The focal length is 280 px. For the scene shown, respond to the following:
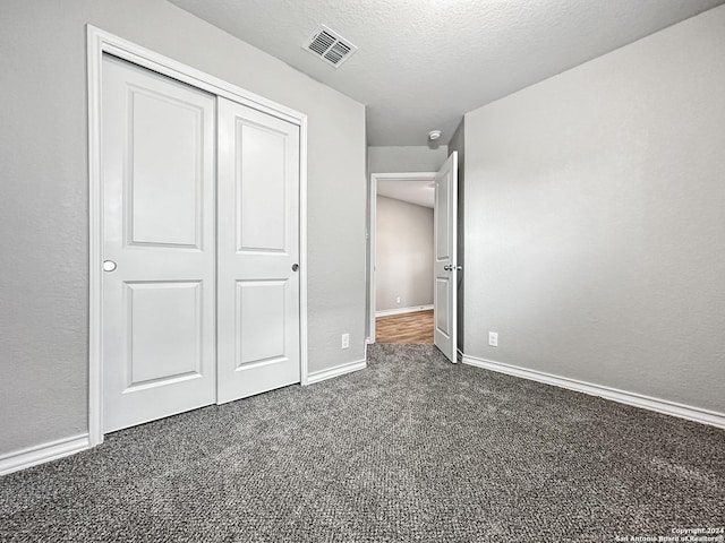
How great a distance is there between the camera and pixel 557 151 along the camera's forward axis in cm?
218

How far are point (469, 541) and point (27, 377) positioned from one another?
1849mm

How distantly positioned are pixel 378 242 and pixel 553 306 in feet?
13.0

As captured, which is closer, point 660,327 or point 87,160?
point 87,160

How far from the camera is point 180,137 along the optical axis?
166 centimetres

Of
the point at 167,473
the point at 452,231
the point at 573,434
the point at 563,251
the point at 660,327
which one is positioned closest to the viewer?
the point at 167,473

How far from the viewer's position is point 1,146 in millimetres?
1183

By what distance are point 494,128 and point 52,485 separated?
3.50 m

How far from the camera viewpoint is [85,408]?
135cm

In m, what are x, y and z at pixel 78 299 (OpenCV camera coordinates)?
(-1.34, 0.13, 1.34)

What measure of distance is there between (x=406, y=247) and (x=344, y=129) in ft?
13.9

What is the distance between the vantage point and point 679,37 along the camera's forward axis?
1.69 m

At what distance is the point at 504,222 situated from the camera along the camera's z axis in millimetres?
2473

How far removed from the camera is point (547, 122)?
7.32 ft

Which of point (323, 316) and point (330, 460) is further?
point (323, 316)

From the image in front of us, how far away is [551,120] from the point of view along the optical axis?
2.21 m

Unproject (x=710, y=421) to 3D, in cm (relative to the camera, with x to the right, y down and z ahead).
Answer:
(195, 84, 159)

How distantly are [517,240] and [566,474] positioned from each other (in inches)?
67.4

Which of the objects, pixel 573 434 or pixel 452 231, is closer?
pixel 573 434

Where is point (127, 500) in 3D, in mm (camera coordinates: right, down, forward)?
(-851, 830, 1029)

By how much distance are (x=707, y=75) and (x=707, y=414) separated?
6.33ft

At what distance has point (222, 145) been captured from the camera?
179 cm

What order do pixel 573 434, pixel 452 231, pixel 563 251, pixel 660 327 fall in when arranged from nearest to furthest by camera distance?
1. pixel 573 434
2. pixel 660 327
3. pixel 563 251
4. pixel 452 231
